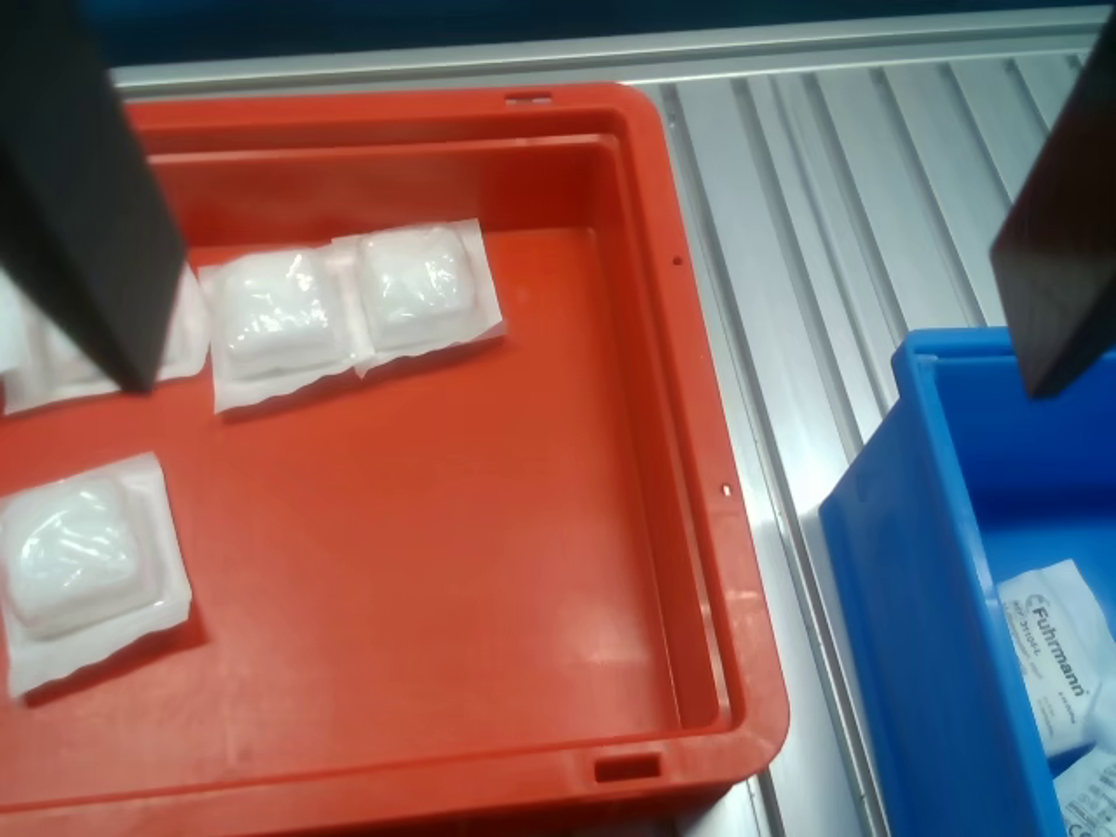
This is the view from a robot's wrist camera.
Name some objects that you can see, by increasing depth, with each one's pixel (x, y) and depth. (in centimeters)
white gauze package: [1085, 792]; 36.5 cm
white gauze package: [91, 564]; 40.6 cm
white gauze package: [1064, 646]; 42.0 cm
red plastic bin: [517, 572]; 44.7 cm
white gauze package: [11, 313]; 45.4 cm
blue plastic bin: [968, 485]; 46.1 cm
white gauze package: [285, 321]; 46.3 cm
white gauze package: [49, 368]; 46.7 cm
white gauze package: [428, 288]; 47.6 cm

